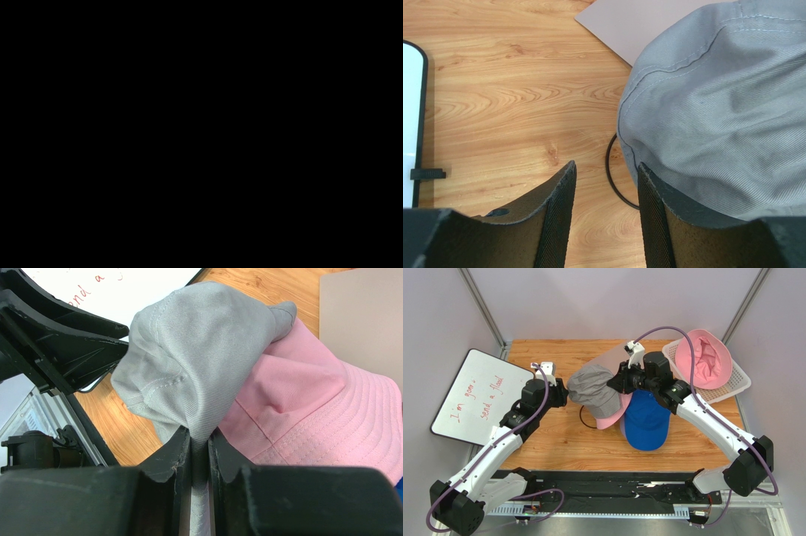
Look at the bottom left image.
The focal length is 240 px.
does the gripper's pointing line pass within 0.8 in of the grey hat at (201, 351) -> no
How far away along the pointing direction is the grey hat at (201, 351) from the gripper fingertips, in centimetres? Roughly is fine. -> 2 cm
